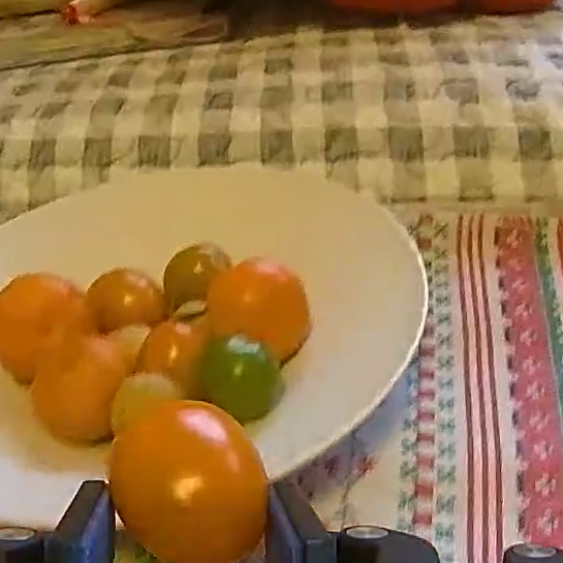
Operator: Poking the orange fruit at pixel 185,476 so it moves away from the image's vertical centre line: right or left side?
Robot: right
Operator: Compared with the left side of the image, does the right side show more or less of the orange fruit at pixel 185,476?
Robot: less
